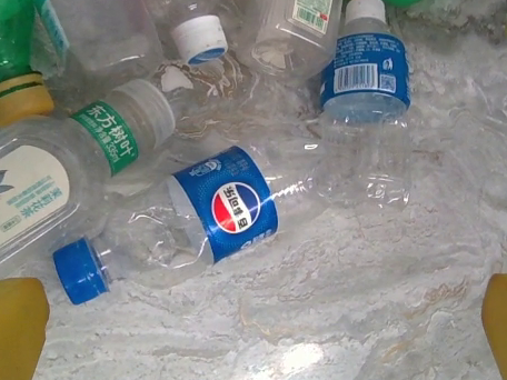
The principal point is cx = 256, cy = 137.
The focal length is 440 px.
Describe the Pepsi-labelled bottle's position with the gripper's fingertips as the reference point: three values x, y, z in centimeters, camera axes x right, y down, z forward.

-1.6, -0.1, 13.3

